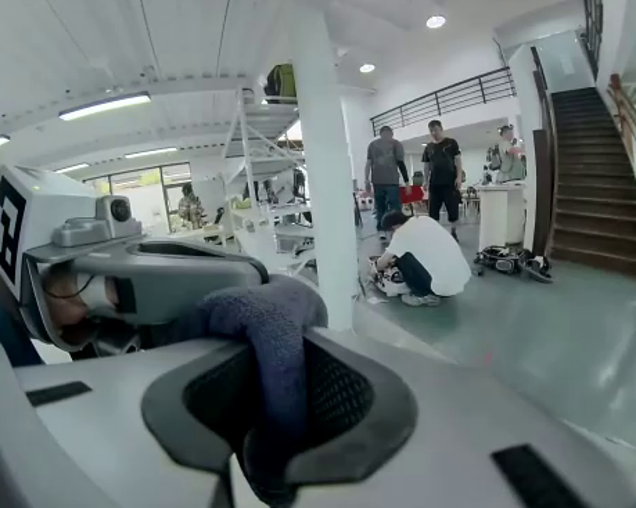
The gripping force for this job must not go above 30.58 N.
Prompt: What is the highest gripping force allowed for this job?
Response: The highest gripping force allowed is 30.58 N.

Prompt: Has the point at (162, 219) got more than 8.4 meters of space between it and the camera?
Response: no

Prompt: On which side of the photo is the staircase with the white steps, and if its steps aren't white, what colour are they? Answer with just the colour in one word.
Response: Brown

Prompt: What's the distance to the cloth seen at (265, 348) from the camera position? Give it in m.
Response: 0.09 meters.

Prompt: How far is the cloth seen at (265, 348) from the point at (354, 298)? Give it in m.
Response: ~1.68 meters

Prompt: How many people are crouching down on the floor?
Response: One person is crouching down on the floor.

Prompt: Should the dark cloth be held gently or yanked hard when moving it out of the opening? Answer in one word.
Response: Gently

